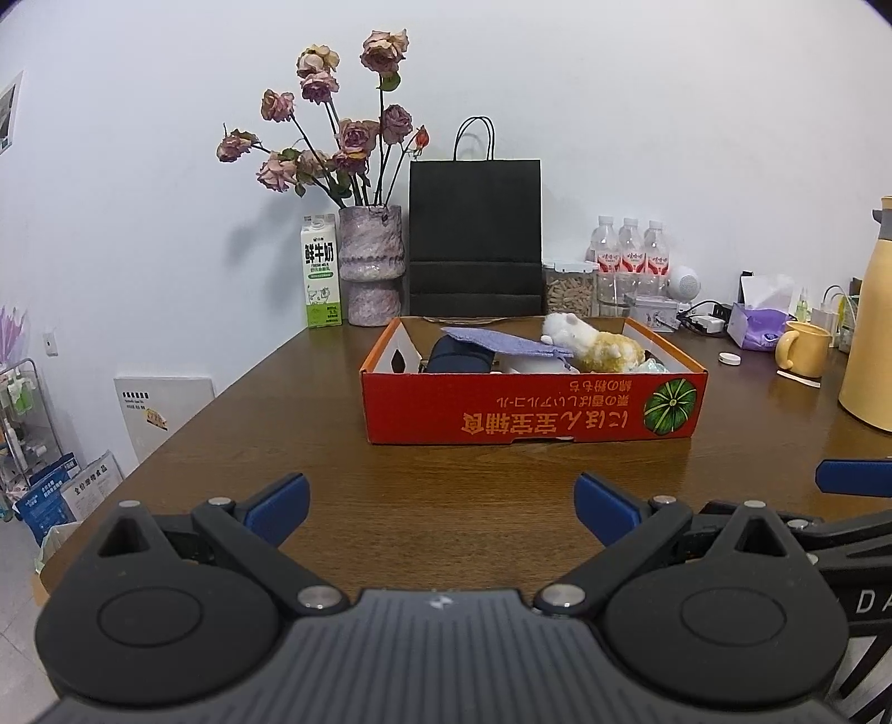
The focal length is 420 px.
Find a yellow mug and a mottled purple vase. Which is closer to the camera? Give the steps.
Yellow mug: at (800, 353), depth ≈ 50.7 cm
Mottled purple vase: at (369, 252), depth ≈ 76.6 cm
Compare the depths: 50.7 < 76.6
Answer: yellow mug
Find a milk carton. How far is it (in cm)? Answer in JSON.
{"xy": [317, 235], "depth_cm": 78.3}
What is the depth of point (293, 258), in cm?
89.5
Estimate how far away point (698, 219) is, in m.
0.80
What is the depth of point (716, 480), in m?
0.30
